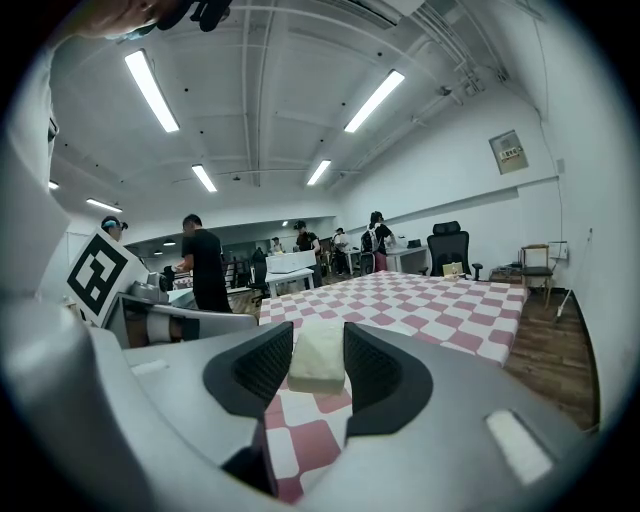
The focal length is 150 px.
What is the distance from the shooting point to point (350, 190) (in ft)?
15.138

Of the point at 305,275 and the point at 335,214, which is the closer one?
the point at 305,275

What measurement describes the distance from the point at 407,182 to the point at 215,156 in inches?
174.62

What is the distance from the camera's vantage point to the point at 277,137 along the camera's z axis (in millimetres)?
2686

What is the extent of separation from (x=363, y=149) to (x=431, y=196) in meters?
1.943

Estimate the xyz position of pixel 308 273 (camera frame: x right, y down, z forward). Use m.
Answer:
(-0.158, 0.261, 1.844)

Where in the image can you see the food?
(318,359)

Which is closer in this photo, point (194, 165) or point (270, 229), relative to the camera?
point (194, 165)

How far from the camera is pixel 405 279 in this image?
0.877 metres

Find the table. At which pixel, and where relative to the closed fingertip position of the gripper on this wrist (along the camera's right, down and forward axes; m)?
[421,295], offset (0.463, 0.144, 0.496)

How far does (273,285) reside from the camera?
1.742 meters

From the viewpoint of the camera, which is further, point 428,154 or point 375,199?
point 375,199

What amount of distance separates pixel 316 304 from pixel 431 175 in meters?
2.995

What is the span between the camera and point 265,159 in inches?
128.88

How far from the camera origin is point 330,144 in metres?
2.829

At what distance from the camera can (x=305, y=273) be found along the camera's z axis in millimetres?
1839

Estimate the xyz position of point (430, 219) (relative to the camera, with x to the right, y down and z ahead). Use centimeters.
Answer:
(207.8, -62.5, 249.0)

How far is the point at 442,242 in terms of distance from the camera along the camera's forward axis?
1.549 metres

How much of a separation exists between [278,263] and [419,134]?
3.421 m
